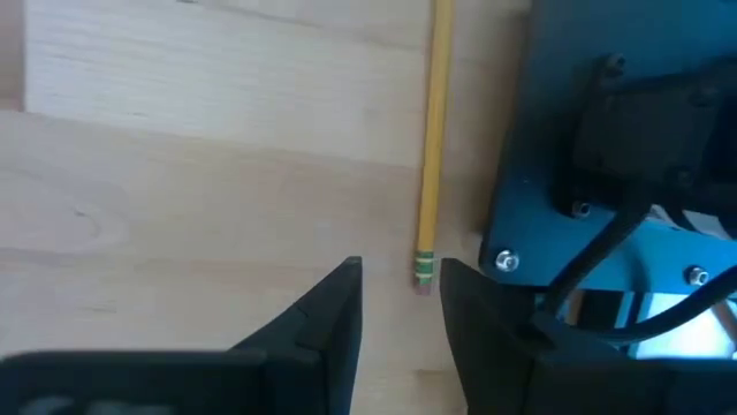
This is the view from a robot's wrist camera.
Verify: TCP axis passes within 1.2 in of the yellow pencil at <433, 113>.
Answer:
Nope
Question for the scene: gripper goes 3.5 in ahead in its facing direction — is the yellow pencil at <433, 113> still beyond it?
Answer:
Nope
